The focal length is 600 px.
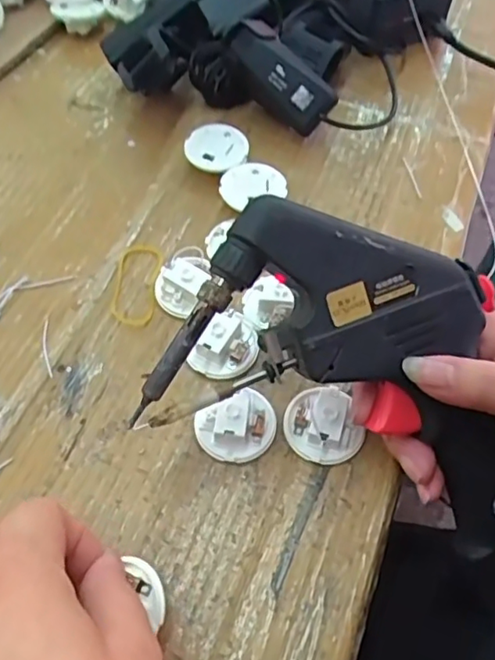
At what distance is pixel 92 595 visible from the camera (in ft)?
0.654

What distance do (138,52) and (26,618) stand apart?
311 millimetres

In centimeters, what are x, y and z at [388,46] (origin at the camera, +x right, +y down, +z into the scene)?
(10.0, -20.2, 42.6)

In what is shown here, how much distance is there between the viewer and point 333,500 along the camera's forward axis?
0.275 meters

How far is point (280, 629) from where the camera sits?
0.248 metres

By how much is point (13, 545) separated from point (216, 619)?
0.102 m

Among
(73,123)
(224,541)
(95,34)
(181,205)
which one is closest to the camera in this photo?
(224,541)

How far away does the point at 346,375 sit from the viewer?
0.241 metres

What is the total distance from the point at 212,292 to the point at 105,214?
0.163 metres

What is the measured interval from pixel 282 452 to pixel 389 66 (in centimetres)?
29.3

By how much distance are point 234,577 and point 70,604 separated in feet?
0.324

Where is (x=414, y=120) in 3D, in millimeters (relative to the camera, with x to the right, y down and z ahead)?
(113, -142, 405)

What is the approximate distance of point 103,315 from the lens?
32.4 cm

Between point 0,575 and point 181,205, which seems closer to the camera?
point 0,575

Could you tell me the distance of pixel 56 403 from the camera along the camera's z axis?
0.298 meters

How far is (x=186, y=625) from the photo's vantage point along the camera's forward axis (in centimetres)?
24.8

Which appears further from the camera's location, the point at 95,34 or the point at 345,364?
the point at 95,34

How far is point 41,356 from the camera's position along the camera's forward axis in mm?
312

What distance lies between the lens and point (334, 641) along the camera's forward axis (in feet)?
0.809

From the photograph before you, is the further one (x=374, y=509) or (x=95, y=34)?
(x=95, y=34)

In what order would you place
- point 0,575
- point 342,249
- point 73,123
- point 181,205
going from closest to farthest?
point 0,575 < point 342,249 < point 181,205 < point 73,123

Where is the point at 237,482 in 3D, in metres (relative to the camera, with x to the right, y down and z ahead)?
(-0.005, 0.071, 0.279)

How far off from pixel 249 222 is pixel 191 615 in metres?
0.163
